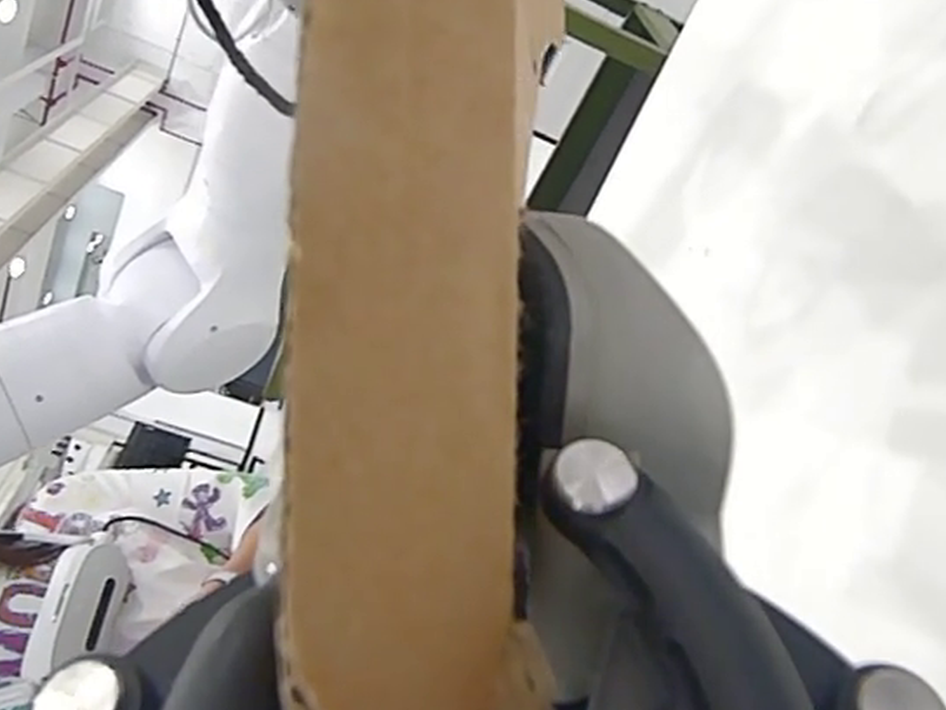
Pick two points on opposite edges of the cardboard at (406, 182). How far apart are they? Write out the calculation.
Physical span ≈ 2.1 cm
Edge pixels: (293, 181), (523, 185)
Apparent span = √((523 − 293)² + (185 − 181)²) = 230 px
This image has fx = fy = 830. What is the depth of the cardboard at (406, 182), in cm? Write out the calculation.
Distance = focal length × physical span ÷ apparent span = 830 × 2.1 ÷ 230 = 7.6 cm
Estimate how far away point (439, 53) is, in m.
0.077
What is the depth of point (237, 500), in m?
1.007
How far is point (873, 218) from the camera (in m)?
0.376
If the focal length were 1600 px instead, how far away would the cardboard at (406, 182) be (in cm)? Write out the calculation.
Distance = focal length × physical span ÷ apparent span = 1600 × 2.1 ÷ 230 = 14.6 cm
